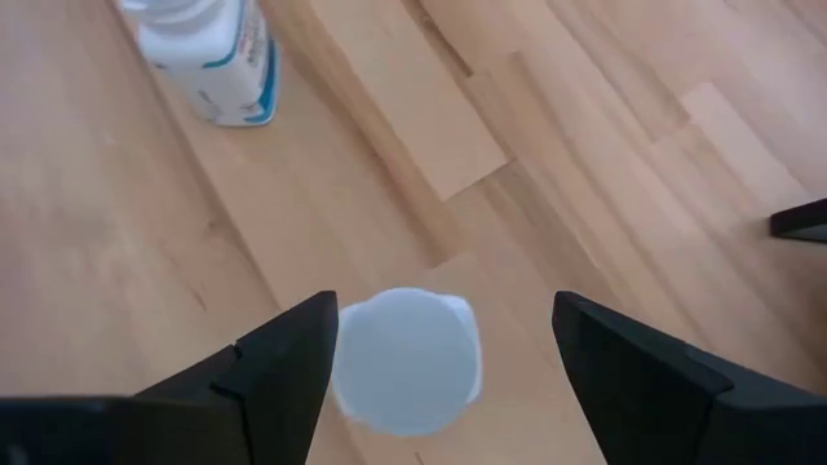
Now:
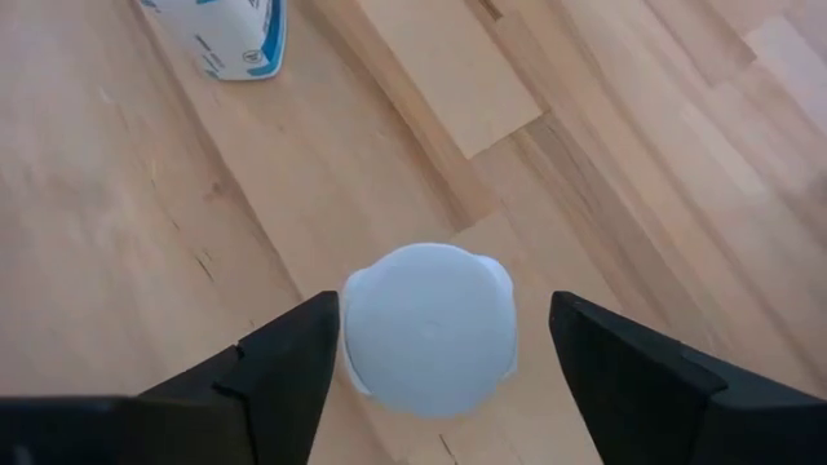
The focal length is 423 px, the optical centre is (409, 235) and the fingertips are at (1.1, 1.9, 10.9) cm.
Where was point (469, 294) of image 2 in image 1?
[438, 334]
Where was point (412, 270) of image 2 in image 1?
[391, 313]
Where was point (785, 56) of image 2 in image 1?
[713, 116]
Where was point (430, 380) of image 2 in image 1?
[405, 405]
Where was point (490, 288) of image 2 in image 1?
[455, 329]
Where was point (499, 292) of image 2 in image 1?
[463, 332]
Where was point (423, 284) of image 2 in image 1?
[400, 325]
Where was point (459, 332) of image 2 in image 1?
[429, 366]
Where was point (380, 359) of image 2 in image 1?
[364, 388]
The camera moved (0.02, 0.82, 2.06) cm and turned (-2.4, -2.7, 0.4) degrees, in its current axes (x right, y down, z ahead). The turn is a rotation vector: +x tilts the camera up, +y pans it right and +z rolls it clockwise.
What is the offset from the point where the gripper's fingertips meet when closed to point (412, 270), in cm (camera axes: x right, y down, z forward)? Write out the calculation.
Match in image 1: (391, 313)
Lens distortion: small
Without the rotation = (391, 313) rotated by (2.4, 2.7, -0.4) degrees = (411, 295)
Parallax in y = 295 - 270 = 25 px
Pixels from centre = 295 - 235 = 60 px
Depth = (focal length * move down - pixels from centre * move ahead) / parallax = (423 * 0.82 - 60 * 2.06) / 25 = (346.86 - 123.6) / 25 = 223.26 / 25 = 8.9 cm
Right of the camera = (x - centre x) * depth / focal length = (412 - 409) * 8.9 / 423 = 0.1 cm
Down from the camera = (y - centre y) * depth / focal length = (270 - 235) * 8.9 / 423 = 0.7 cm
Offset = (right, down, depth) - fingertips = (0.1, 0.7, 8.9) - (1.1, 1.9, 10.9) = (-1.0, -1.2, -2.0) cm
Between the fingers? maybe
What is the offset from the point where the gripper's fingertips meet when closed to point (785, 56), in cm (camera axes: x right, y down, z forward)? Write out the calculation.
Match in image 1: (713, 116)
Lens distortion: small
Without the rotation = (713, 116) rotated by (2.4, 2.7, -0.4) degrees = (748, 90)
Parallax in x = 748 - 785 = -37 px
Pixels from centre = 748 - 409 = 339 px
Depth = (focal length * move right - pixels from centre * move ahead) / parallax = (423 * 0.02 - 339 * 2.06) / (-37) = (8.46 - 698.34) / (-37) = -689.88 / (-37) = 18.6 cm
Right of the camera: about 16.7 cm
Down from the camera: about -8.0 cm
Offset = (right, down, depth) - fingertips = (16.7, -8.0, 18.6) - (1.1, 1.9, 10.9) = (15.6, -9.9, 7.7) cm
Between the fingers? no
